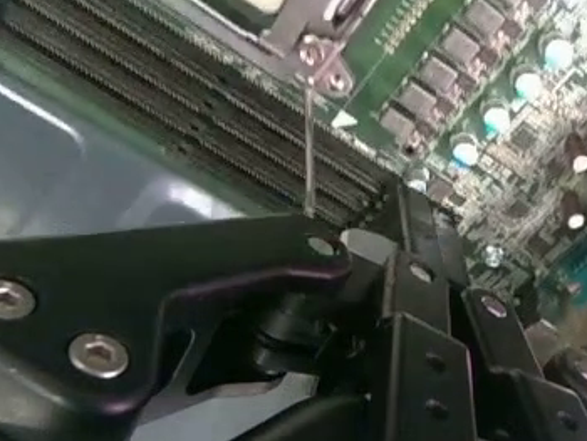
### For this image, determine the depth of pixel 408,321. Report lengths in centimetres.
9.6 cm

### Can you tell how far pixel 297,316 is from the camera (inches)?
4.2 in

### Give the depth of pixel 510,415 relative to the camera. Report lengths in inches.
3.6 in

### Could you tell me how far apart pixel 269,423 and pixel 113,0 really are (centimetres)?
16.9 cm

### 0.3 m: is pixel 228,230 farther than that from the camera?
No

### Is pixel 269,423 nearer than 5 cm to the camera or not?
No

